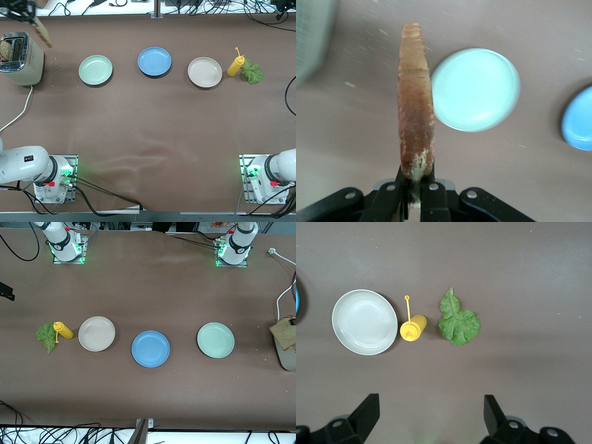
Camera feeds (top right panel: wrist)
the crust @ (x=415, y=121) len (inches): 4.1
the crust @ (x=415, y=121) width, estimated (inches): 0.7
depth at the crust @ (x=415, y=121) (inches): 4.5
